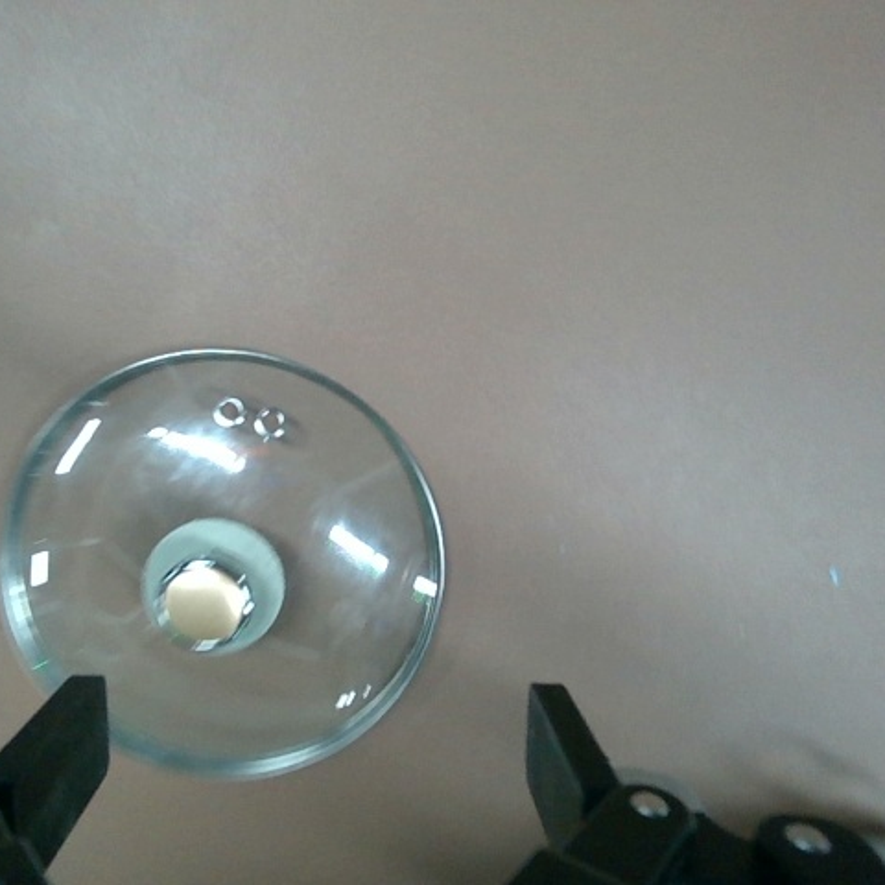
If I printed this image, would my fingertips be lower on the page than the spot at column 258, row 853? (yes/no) no
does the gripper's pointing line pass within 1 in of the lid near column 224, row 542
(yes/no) no
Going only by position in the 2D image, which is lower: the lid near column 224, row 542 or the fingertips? the fingertips
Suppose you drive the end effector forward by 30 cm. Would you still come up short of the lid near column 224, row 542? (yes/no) no
